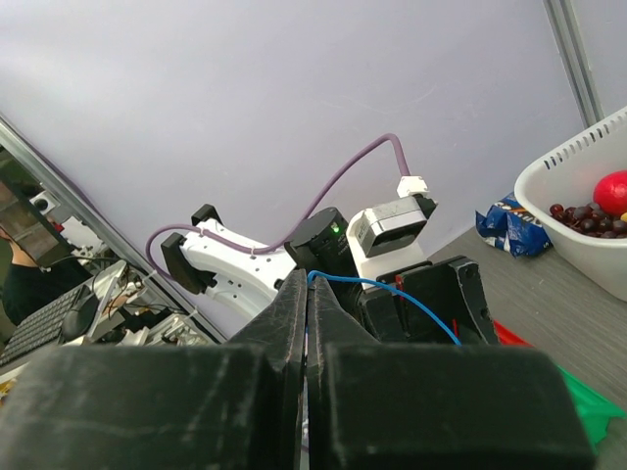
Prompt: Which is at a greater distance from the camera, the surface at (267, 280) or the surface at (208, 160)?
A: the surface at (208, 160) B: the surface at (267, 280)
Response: A: the surface at (208, 160)

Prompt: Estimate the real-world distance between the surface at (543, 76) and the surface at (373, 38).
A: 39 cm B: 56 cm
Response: A: 39 cm

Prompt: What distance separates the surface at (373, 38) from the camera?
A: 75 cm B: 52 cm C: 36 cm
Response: A: 75 cm

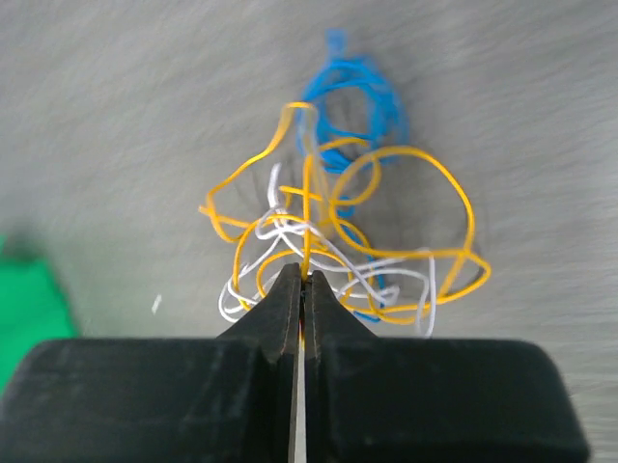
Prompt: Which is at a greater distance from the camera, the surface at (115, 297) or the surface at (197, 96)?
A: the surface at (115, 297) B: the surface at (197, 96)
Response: A: the surface at (115, 297)

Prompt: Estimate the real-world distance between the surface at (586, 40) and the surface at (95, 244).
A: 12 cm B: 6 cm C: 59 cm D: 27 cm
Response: D: 27 cm

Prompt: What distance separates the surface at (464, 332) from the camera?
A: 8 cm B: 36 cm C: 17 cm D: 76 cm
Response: C: 17 cm

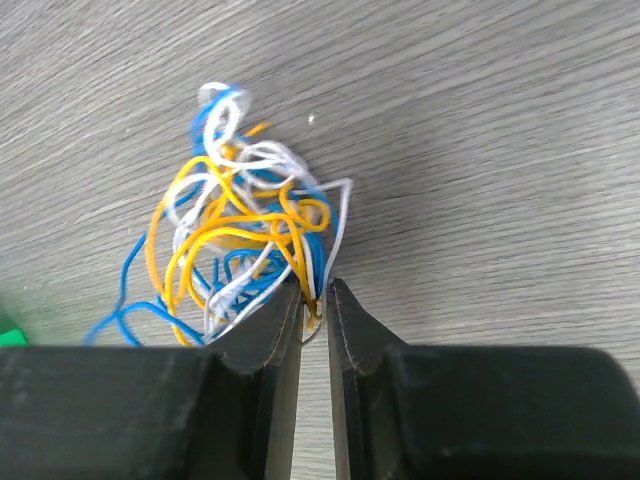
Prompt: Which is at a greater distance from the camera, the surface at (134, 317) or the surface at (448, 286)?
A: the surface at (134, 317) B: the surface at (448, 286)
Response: A: the surface at (134, 317)

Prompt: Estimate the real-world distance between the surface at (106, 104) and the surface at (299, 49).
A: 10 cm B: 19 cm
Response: A: 10 cm

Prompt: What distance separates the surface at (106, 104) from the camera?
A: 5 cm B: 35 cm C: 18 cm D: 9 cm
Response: C: 18 cm

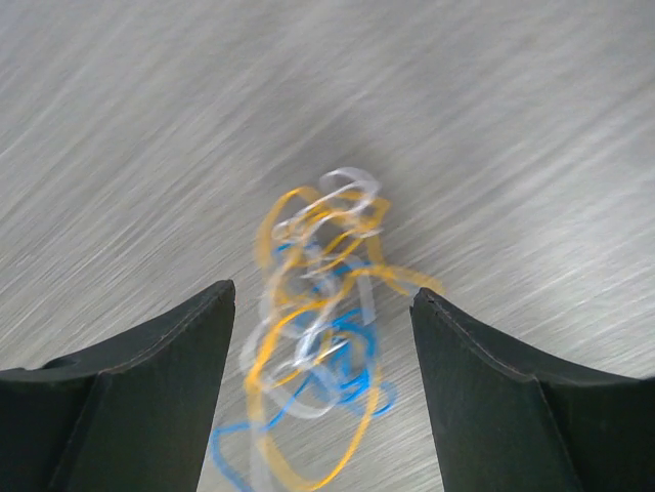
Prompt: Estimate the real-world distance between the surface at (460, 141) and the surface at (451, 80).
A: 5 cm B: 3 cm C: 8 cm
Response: B: 3 cm

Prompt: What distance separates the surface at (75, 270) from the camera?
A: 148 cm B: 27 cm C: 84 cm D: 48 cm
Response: B: 27 cm

